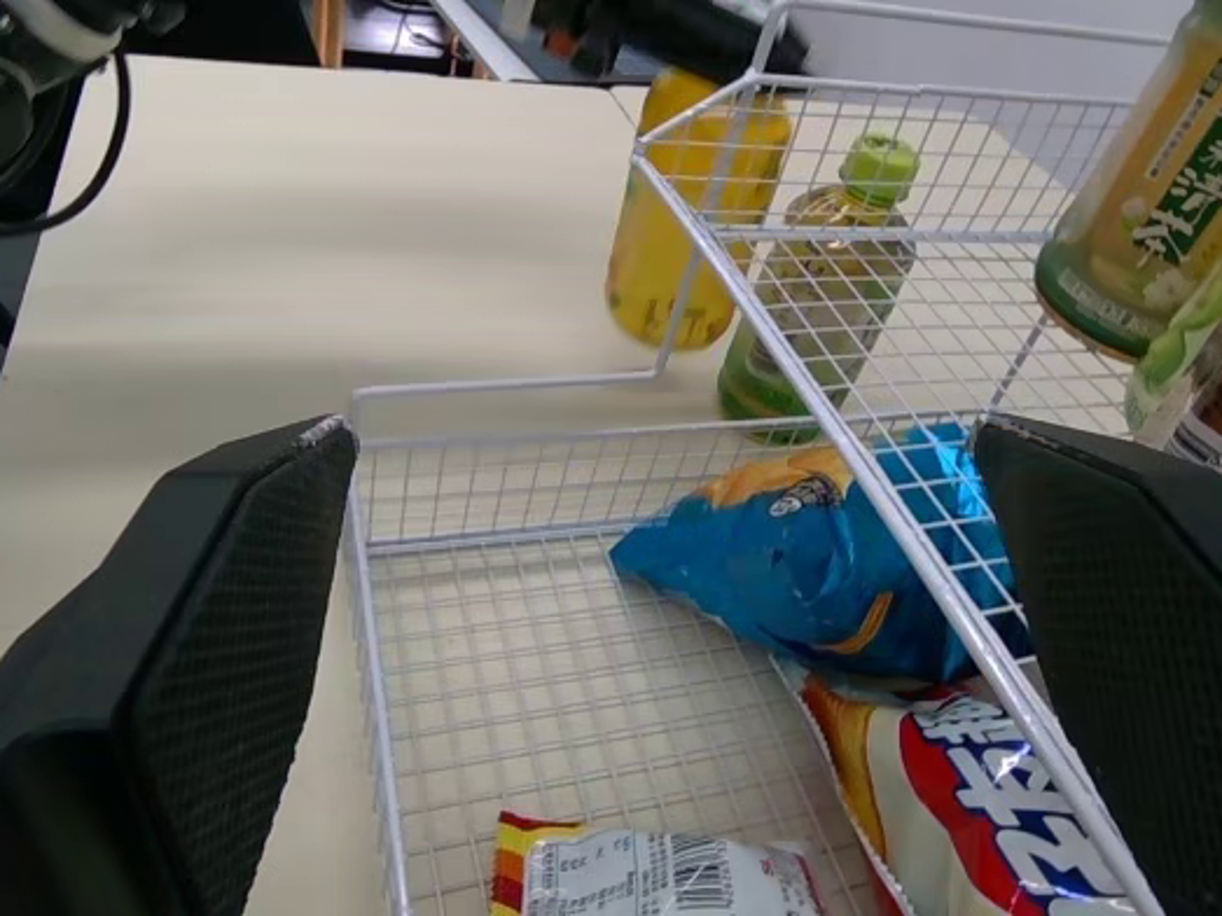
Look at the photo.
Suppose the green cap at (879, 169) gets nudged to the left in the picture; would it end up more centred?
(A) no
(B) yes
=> (B) yes
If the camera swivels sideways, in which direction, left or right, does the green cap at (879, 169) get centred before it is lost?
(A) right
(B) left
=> (A) right
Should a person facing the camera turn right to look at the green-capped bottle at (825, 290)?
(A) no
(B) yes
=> (A) no
